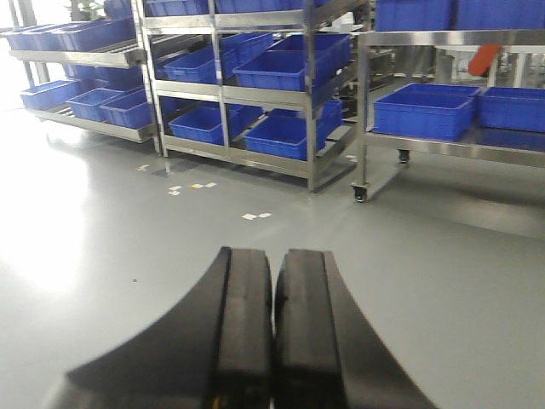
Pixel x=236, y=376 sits 0.07 meters from the camera.
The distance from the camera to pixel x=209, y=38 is 3.27 meters.
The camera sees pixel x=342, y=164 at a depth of 2.72 meters.
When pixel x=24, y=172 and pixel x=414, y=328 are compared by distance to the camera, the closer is pixel x=414, y=328.
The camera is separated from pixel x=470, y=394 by 1.10 meters.
